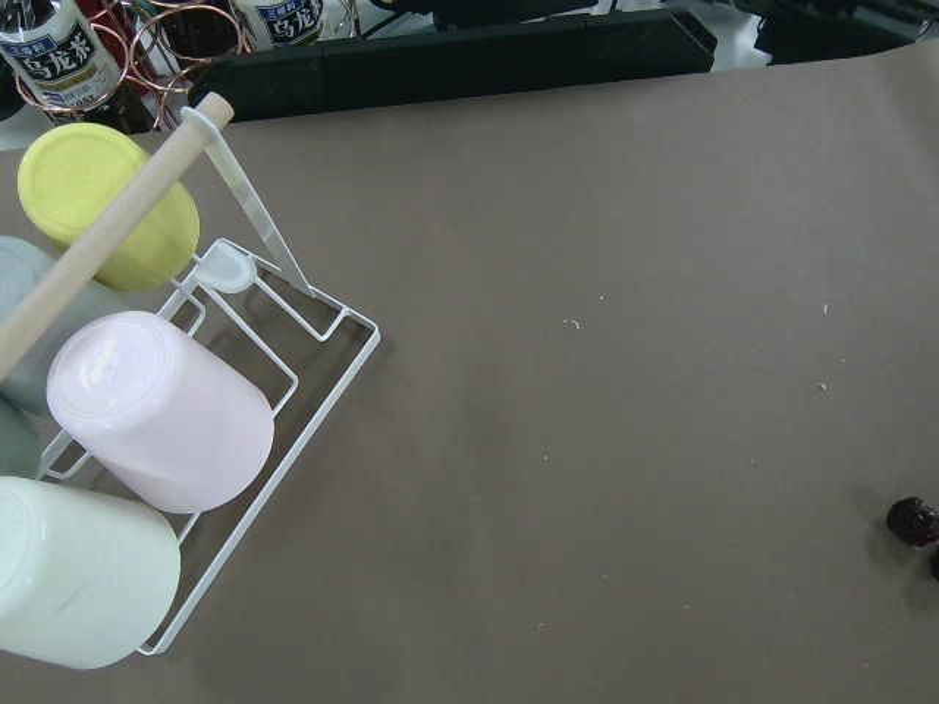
Prompt: Let me know whether the cup @ <165, 414> exceeds 10 cm in width.
Options: Yes | No
Response: No

Prompt: Check the length of the cup @ <165, 414>.
Options: 6.9 cm | 9.9 cm | 14.3 cm
Response: 9.9 cm

